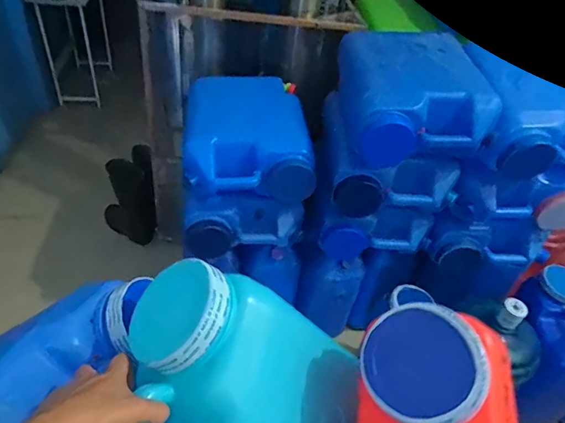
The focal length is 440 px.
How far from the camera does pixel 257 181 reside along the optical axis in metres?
1.05

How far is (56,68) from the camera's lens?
255.0 cm

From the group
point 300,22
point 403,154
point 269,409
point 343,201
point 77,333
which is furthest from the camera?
point 300,22

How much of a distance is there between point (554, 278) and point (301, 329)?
1.09 metres

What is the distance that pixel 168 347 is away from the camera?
0.43 meters

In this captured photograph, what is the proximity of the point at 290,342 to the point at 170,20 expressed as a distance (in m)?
1.15

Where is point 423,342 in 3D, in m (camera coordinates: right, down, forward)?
(0.145, 0.135, 0.447)

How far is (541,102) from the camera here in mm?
1017

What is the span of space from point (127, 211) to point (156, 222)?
14.7cm

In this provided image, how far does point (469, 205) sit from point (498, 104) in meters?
0.27

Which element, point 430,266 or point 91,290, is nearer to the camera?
point 91,290

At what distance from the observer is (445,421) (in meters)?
0.40

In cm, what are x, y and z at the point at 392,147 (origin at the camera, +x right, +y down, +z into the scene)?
(24.7, -14.4, 98.0)

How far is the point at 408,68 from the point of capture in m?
1.03

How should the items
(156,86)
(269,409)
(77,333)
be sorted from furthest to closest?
(156,86)
(77,333)
(269,409)

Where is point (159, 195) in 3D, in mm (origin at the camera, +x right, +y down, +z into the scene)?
(-481, -64, 1701)

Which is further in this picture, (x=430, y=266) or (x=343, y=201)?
(x=430, y=266)

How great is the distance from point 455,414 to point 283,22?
1177mm

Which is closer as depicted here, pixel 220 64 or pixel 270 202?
pixel 270 202

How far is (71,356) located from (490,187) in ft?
3.25

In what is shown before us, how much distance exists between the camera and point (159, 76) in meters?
1.42

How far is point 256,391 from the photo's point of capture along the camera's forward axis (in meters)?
0.46

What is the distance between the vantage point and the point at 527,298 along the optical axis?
1299 millimetres
